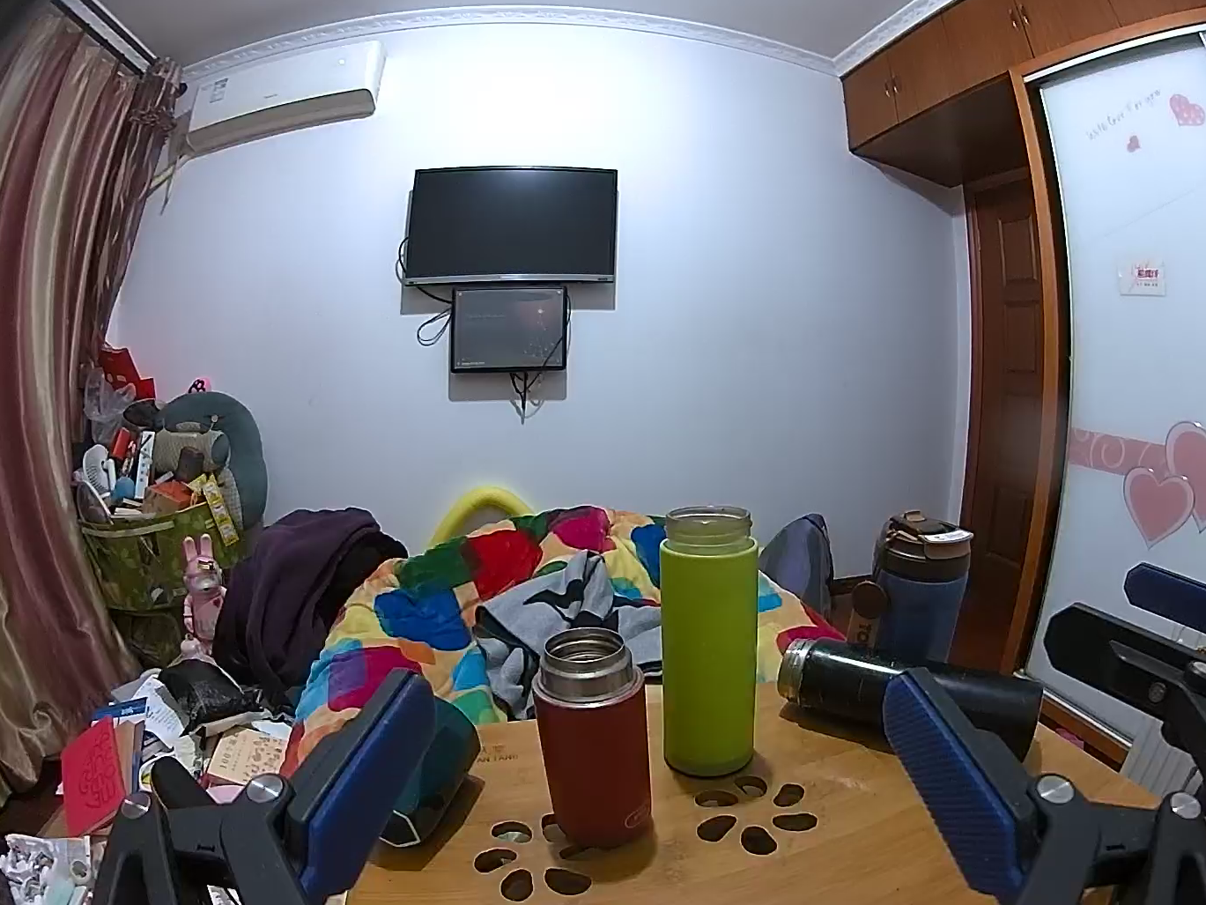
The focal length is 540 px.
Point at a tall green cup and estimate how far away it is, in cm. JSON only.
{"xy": [710, 638], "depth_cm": 32.8}
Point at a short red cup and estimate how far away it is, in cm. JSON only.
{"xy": [591, 741], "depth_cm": 26.1}
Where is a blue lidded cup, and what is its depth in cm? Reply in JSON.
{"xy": [920, 596], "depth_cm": 38.7}
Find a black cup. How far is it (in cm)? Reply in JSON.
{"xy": [845, 680], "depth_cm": 38.2}
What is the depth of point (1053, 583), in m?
1.335
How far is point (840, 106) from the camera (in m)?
1.906
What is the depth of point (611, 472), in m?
2.026
